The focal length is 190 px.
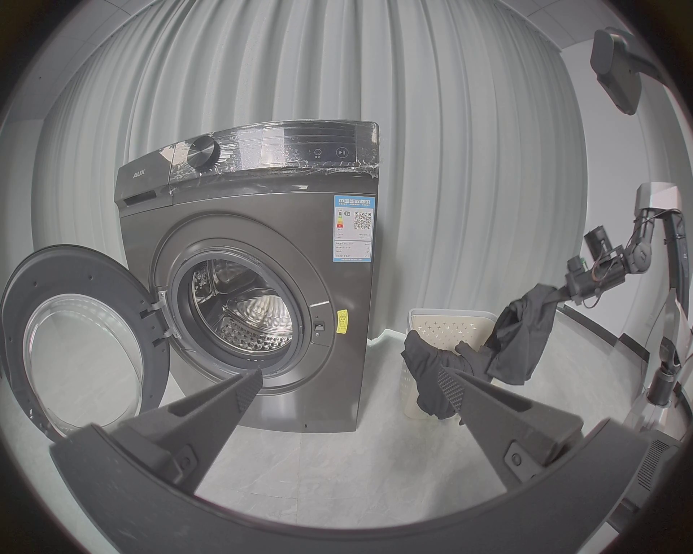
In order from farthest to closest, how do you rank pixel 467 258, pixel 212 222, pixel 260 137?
pixel 467 258 > pixel 212 222 > pixel 260 137

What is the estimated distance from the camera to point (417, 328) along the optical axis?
699 millimetres

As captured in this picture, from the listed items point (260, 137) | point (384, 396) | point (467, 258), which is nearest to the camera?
point (260, 137)

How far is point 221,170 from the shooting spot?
246 mm

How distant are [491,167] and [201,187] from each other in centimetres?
122.5

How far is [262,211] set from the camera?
284 mm

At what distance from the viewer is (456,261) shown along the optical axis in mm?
903

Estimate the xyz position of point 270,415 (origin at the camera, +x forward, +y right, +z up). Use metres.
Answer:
(0.470, -0.234, -0.428)

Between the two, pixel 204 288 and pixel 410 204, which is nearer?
pixel 204 288

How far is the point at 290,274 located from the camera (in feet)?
1.10

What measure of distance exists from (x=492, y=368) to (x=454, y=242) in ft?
2.17

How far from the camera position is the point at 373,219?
0.990 ft

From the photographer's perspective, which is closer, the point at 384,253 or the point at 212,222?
the point at 212,222

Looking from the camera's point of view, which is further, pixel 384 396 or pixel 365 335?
pixel 384 396

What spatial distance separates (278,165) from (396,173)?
68.0cm

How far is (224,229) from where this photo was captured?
298 millimetres

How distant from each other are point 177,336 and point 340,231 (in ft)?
1.61

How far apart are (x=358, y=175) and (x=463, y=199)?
81.0 cm

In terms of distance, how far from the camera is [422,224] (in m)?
0.86

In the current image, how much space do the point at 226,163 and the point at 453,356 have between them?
660 millimetres

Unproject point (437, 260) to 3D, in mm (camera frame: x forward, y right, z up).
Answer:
(954, 496, 87)

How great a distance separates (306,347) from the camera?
1.276ft

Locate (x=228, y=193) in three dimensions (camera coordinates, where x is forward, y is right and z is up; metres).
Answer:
(0.267, -0.197, 0.140)
